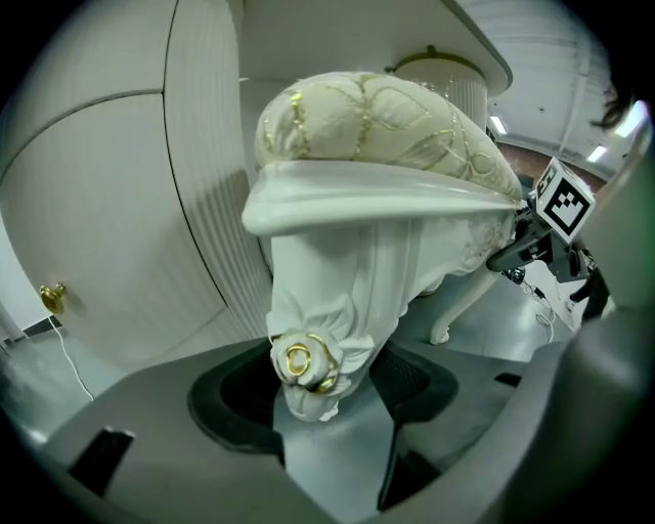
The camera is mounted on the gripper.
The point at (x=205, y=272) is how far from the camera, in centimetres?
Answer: 13.6 cm.
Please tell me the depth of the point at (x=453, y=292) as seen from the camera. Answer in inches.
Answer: 22.0 in.
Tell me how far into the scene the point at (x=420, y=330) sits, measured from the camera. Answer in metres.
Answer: 0.450 m.
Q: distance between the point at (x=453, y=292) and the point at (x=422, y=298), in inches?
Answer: 7.6 in.
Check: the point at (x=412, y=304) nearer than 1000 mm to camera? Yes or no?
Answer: Yes.
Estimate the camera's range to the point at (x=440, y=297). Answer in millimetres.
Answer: 536 mm.
